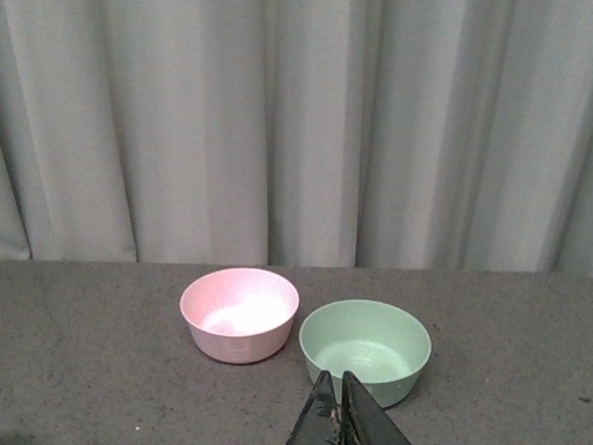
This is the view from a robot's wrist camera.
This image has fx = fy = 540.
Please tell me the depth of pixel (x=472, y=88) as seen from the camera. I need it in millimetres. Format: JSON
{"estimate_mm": 624}
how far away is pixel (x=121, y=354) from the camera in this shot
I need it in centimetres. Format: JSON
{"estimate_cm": 53.2}
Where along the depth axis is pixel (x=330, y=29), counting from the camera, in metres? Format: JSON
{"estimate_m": 0.568}
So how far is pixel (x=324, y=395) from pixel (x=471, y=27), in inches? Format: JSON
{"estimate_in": 22.2}
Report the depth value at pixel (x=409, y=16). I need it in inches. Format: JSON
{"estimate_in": 23.4}
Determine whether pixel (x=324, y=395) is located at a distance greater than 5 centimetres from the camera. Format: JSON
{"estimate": true}
